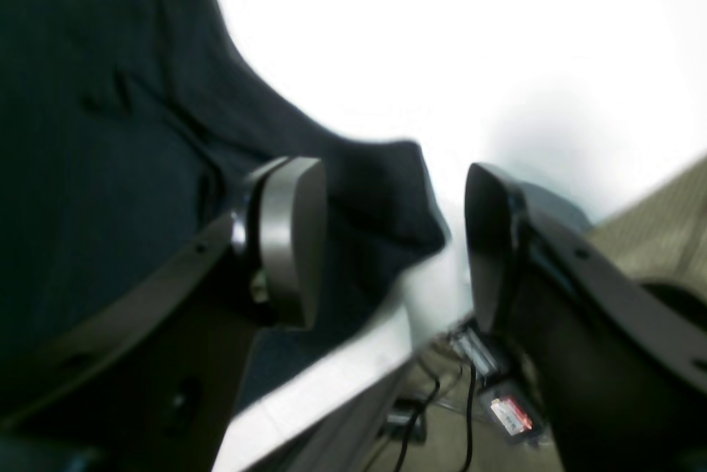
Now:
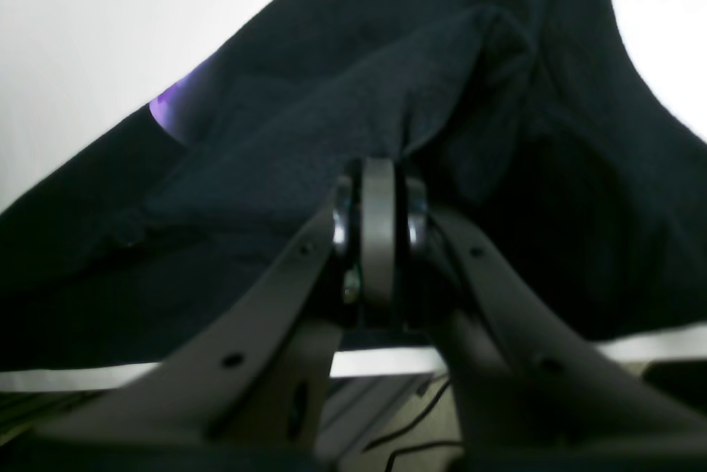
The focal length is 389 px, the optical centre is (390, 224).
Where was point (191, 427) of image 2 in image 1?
on the gripper
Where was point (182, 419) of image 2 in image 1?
on the gripper
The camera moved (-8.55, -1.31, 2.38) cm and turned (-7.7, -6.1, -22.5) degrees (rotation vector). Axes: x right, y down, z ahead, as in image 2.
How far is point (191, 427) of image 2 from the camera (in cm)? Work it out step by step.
Match in image 1: it moves with the camera, so can't triangulate
Depth ~ 4.6 cm
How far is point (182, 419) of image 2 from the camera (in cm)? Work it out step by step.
Match in image 1: it moves with the camera, so can't triangulate
Depth ~ 4.8 cm
